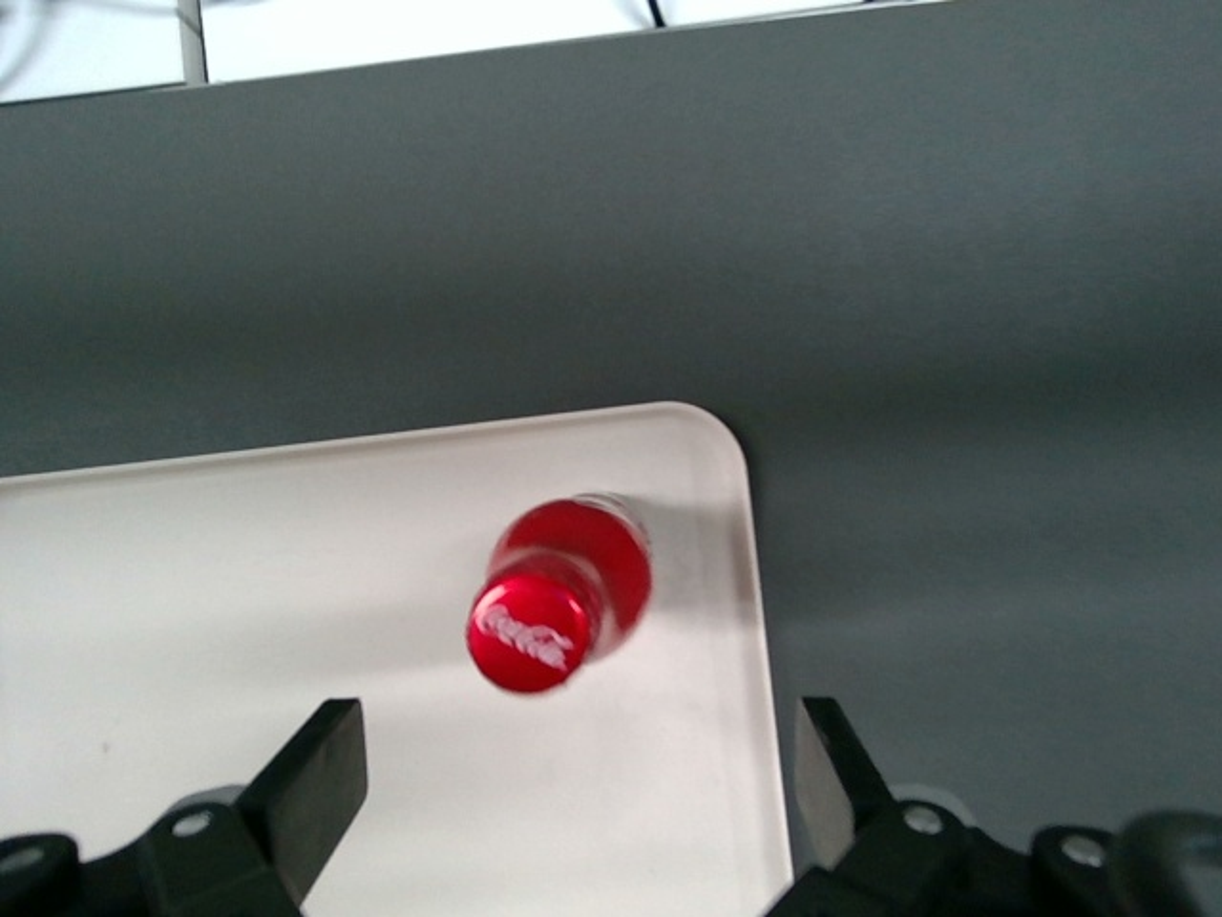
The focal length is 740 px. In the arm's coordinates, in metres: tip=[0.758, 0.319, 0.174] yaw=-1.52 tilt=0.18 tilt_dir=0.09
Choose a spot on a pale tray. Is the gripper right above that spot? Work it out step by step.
Pale tray: at (228, 612)
Spot straight below the gripper: (605, 596)
Error right in the picture ≈ -0.176 m
Error up in the picture ≈ -0.005 m
Picture right, in the arm's axes = (cos(yaw), sin(yaw)) = (cos(-1.52), sin(-1.52)) = (0.051, -0.999)
Picture up, in the arm's axes = (-sin(yaw), cos(yaw)) = (0.999, 0.051)
Move = error right × picture right + error up × picture up = -0.176 × (0.051, -0.999) + (-0.005) × (0.999, 0.051) = (-0.014, 0.176) m
New position = tip + move = (0.758, 0.319) + (-0.014, 0.176) = (0.744, 0.495) m
Distance to move = √((-0.014)² + 0.176²) = 0.177 m
Lined up (within 0.02 m)? 0.177 ≥ 0.02, so no
